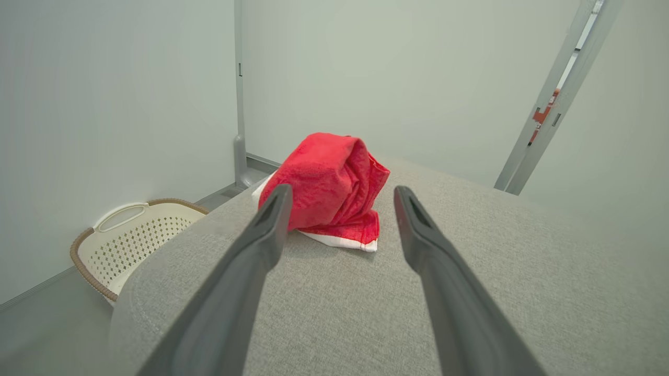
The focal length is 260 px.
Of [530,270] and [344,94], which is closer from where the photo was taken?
[530,270]

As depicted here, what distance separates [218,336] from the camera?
5.5 cm

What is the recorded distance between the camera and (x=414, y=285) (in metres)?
0.253

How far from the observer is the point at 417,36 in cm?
70.9

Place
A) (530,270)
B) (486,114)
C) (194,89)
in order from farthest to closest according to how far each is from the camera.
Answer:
(486,114) > (194,89) > (530,270)

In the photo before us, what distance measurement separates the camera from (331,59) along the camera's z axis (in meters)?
0.827

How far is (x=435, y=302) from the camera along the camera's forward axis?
68 mm

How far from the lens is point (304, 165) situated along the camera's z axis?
22.5 cm

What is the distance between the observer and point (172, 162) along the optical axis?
658 mm

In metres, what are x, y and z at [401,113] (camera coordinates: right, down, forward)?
(0.212, -0.206, 0.813)

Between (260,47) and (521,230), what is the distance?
0.934 metres

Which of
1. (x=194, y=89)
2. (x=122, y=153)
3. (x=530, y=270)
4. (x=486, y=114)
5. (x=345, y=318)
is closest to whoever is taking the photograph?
(x=345, y=318)

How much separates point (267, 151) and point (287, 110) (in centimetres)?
21.6

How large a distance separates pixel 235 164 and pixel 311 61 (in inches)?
17.07

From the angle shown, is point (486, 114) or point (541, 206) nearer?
point (541, 206)

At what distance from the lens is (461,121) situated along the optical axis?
75.5cm

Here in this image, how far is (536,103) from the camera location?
0.665m

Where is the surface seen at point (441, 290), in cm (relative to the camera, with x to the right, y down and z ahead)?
(2.8, 3.0, 6.6)

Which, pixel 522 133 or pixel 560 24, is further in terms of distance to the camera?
pixel 522 133

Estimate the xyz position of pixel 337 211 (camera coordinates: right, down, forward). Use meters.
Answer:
(0.003, 0.037, 0.276)

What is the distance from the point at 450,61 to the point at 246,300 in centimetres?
80.9

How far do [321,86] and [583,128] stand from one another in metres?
0.766

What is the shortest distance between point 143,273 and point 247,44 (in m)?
0.897
